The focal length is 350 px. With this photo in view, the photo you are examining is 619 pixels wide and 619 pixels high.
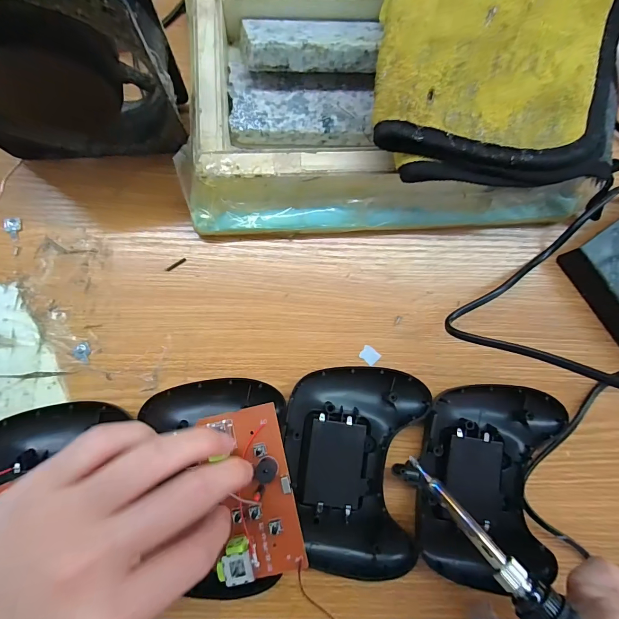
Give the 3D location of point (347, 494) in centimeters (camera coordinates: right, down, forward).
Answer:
(2.3, 11.5, 22.1)

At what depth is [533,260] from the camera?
0.853ft

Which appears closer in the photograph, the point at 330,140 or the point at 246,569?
the point at 246,569

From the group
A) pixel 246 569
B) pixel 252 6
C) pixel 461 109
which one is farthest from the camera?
pixel 252 6

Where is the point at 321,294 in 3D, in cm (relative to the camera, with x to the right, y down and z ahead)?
(0.8, -1.0, 24.7)

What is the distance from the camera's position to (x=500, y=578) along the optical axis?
6.40 inches

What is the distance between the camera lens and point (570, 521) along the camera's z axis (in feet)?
0.801

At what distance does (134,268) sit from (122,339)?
4.9 centimetres

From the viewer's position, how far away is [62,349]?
0.227 metres

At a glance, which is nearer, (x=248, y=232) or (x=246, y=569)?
(x=246, y=569)

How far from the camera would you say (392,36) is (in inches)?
7.73

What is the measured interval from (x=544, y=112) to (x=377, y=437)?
0.724 ft

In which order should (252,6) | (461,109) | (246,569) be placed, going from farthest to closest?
(252,6), (461,109), (246,569)

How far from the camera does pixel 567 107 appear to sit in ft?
0.707

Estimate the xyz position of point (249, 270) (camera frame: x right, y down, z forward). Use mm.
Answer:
(-43, -27, 246)

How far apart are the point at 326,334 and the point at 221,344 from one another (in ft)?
0.238

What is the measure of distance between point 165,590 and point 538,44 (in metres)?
0.332

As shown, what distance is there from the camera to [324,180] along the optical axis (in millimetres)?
219

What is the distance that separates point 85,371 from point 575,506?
34.2cm

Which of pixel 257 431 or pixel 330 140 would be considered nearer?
pixel 257 431

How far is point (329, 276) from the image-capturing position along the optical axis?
0.250 meters

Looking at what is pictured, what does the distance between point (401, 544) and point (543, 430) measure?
4.62 inches

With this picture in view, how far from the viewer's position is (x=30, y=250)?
0.766ft
